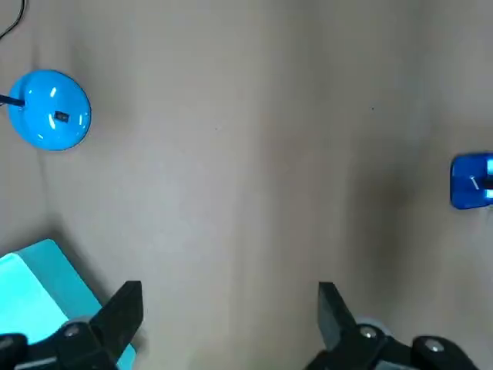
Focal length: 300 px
Operator: Side of the screw at (434, 344) with respect to the end effector: left or right? Format: JSON
Robot: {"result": "right"}
